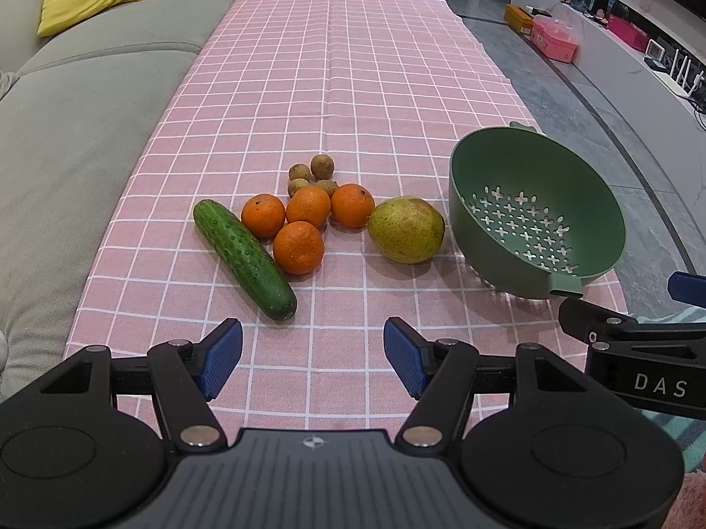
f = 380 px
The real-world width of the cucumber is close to 35 mm.
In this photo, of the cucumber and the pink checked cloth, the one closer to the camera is the cucumber.
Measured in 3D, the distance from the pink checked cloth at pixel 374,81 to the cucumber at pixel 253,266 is 412 mm.
